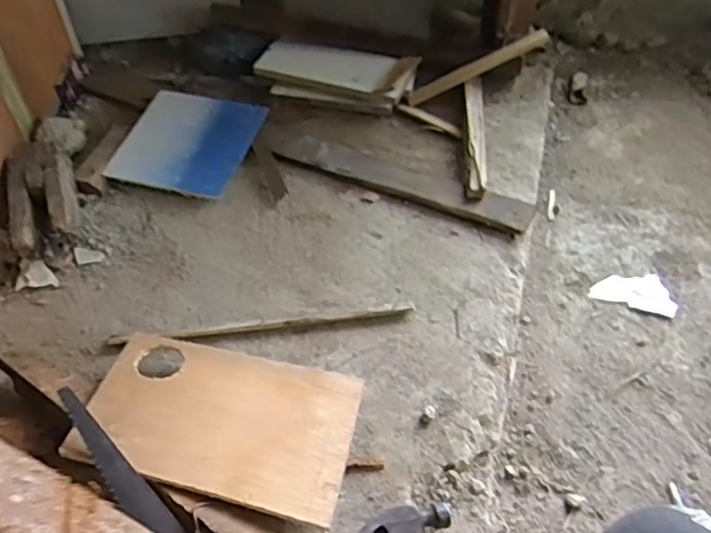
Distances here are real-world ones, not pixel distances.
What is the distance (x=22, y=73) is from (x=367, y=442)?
90.4cm

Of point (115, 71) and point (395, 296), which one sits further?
point (115, 71)

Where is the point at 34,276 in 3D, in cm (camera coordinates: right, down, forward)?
(-50.9, 1.7, 99.5)

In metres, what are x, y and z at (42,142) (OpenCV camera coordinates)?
(-0.529, -0.206, 1.081)

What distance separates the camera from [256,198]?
3.648 ft

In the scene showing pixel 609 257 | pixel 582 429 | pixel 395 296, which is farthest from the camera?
pixel 609 257

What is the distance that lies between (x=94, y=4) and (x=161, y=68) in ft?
0.583

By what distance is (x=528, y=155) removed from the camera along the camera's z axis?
1194 mm

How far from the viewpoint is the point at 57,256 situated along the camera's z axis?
101.8 centimetres

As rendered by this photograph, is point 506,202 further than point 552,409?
Yes

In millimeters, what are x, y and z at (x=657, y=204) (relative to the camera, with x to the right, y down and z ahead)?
(526, -103, 1168)

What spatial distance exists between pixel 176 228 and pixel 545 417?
655 millimetres

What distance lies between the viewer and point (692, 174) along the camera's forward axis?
3.979 ft

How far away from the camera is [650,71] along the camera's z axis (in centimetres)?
142.1

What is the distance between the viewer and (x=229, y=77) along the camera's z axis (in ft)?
4.309

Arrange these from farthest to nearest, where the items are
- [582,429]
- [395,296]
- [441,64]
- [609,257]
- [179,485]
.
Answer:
[441,64] → [609,257] → [395,296] → [582,429] → [179,485]

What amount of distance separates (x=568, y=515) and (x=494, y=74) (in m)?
0.865

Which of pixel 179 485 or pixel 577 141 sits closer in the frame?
pixel 179 485

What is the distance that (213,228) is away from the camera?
3.523 feet

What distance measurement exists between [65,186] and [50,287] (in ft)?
0.550

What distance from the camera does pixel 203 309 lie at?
0.960m

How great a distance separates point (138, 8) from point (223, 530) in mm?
1101

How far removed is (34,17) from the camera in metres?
1.204
